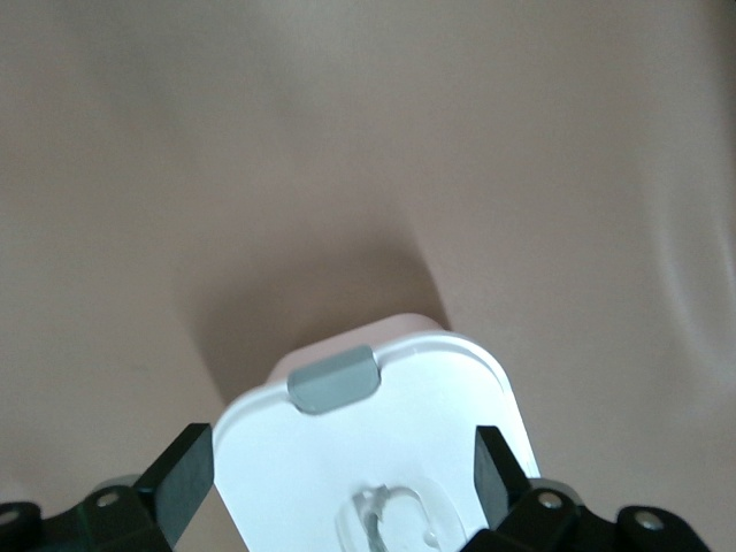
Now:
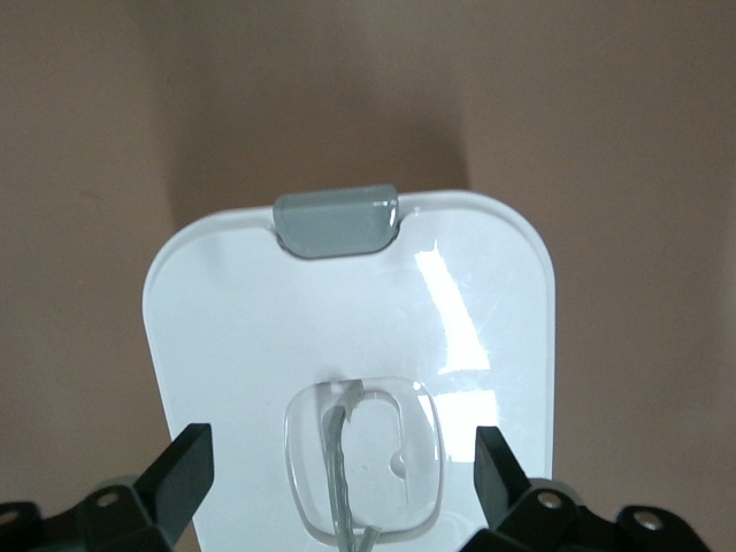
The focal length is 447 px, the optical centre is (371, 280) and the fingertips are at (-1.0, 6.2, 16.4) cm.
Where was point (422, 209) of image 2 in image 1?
[394, 358]
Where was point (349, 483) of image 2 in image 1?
out of view
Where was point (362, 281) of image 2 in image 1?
[364, 418]
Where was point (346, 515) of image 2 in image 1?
out of view
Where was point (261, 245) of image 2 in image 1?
[285, 413]
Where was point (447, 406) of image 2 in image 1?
[454, 487]
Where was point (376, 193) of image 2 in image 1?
[357, 356]
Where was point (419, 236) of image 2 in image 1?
[396, 378]
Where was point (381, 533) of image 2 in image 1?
out of view
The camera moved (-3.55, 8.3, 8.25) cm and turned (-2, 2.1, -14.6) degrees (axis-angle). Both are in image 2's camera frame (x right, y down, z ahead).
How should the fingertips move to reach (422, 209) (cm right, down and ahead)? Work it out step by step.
In image 1: (394, 358)
Lens distortion: small
Without the rotation = (394, 358) rotated by (2, -2.1, 14.6) degrees = (359, 343)
Shift in y = 343 - 209 = 134 px
Pixels from centre = 343 - 280 = 63 px
Depth = (focal length × move down - pixels from centre × move ahead) / shift = (447 × 8.3 - 63 × 8.25) / 134 = (3710.1 - 519.75) / 134 = 3190.35 / 134 = 23.8 cm
Right of the camera = (x - centre x) × depth / focal length = (422 - 371) × 23.8 / 447 = 2.7 cm
Down from the camera = (y - centre y) × depth / focal length = (209 - 280) × 23.8 / 447 = -3.8 cm
From the fingertips = (right, down, depth) - fingertips = (2.7, -3.8, 23.8) - (-1.0, 6.2, 16.4) = (3.7, -10.0, 7.4) cm
Between the fingers? no
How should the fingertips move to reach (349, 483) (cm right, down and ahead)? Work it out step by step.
In image 1: out of view, so can't triangulate
Depth ≈ 28.8 cm
Right of the camera = (x - centre x) × depth / focal length = (349 - 371) × 28.8 / 447 = -1.4 cm
Down from the camera = (y - centre y) × depth / focal length = (483 - 280) × 28.8 / 447 = 13.1 cm
From the fingertips = (right, down, depth) - fingertips = (-1.4, 13.1, 28.8) - (-1.0, 6.2, 16.4) = (-0.4, 6.9, 12.4) cm
Between the fingers? no
